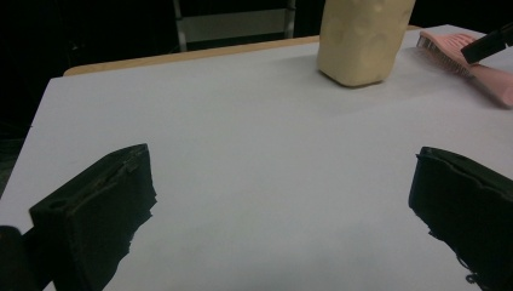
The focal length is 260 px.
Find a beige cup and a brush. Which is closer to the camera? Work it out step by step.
Beige cup: at (362, 39), depth ≈ 30.0 cm
Brush: at (449, 45), depth ≈ 39.4 cm
Depths: 30.0 < 39.4
Closer to the camera: beige cup
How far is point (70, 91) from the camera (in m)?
0.329
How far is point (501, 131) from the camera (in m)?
0.273
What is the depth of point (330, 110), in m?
0.300
